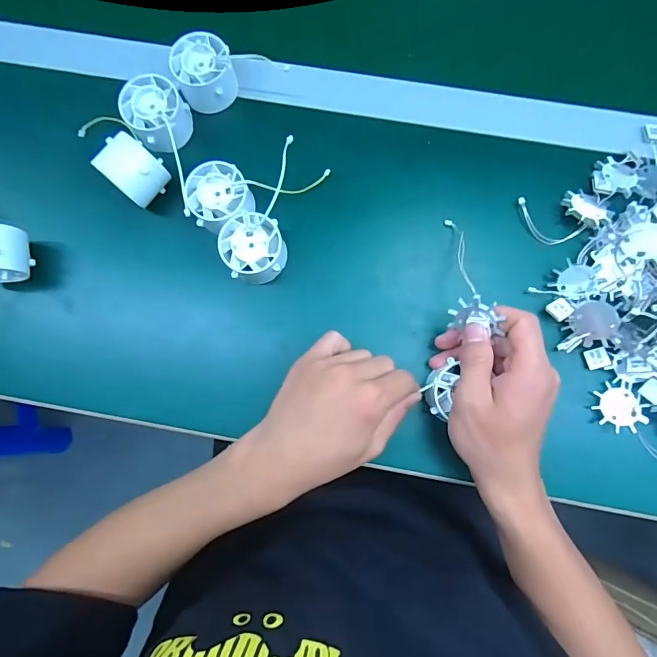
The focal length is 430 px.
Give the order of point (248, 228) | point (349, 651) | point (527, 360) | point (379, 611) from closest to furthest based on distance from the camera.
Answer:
point (349, 651) → point (379, 611) → point (527, 360) → point (248, 228)

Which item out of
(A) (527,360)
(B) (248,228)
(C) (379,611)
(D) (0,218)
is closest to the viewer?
(C) (379,611)

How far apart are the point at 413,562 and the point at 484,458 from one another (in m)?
0.093

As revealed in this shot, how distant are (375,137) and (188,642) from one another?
39.5cm

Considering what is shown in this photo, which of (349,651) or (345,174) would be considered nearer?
(349,651)

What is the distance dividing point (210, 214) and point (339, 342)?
148 millimetres

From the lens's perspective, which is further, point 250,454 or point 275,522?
point 275,522

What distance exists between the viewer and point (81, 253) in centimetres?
40.9

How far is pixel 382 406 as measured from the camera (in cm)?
28.4

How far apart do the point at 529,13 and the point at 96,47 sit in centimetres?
65.7

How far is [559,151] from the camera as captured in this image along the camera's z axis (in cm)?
37.0

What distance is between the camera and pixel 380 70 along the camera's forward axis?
85.4 cm

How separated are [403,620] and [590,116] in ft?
1.381

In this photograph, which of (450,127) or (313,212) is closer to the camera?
(450,127)

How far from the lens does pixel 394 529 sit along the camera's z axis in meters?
0.359

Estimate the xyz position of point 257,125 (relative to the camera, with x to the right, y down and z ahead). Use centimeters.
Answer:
(-6.5, -18.8, 39.9)

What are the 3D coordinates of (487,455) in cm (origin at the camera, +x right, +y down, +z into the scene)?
(10.8, 8.6, 29.2)

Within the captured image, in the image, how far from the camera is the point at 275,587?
0.887 ft

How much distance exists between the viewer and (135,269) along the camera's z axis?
17.31 inches

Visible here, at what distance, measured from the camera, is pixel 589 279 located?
351 millimetres

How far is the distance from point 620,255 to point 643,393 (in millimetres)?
110

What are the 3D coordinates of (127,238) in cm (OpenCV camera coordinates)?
(-19.9, -8.9, 42.7)

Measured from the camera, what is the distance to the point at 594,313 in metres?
0.335
